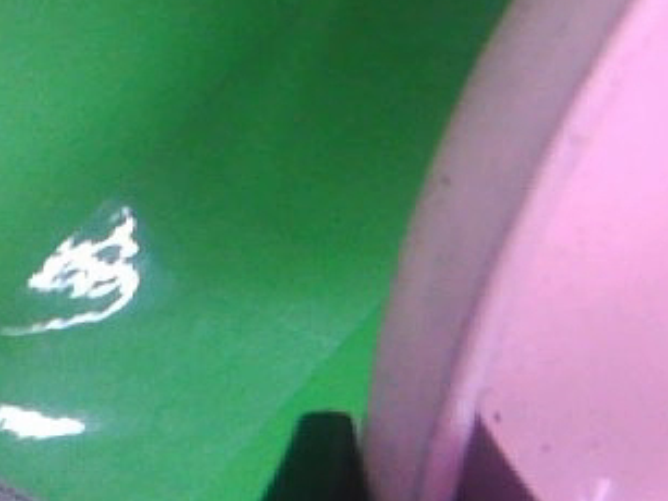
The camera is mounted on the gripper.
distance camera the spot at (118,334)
7.6 in from the camera.
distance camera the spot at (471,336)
3.4 in from the camera.
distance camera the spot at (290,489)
3.8 in from the camera.
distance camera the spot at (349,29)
7.2 in from the camera.
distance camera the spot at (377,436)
4.0 in from the camera.
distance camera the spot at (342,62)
7.3 in from the camera.
